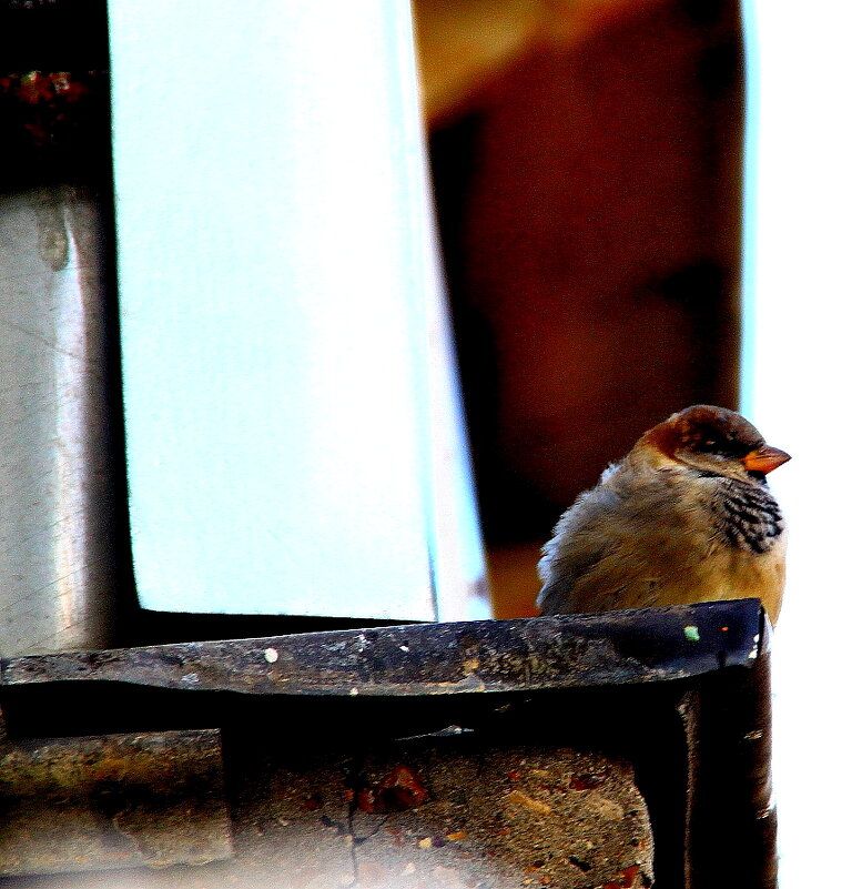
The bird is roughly 6.8 centimetres across.
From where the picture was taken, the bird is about 45.7 centimetres away.
